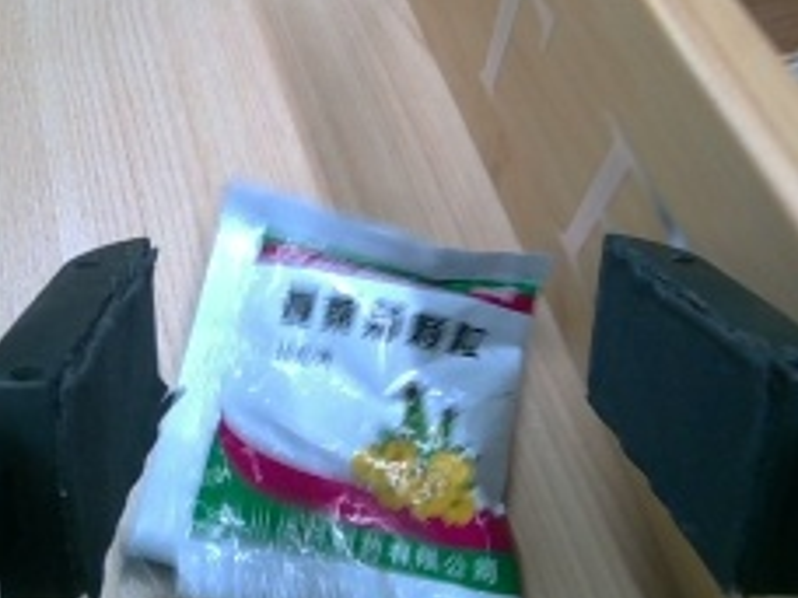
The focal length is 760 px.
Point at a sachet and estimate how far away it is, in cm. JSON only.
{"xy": [358, 452], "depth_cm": 14.2}
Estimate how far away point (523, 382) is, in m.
0.155
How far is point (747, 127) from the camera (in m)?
0.095
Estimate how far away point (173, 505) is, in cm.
14.3
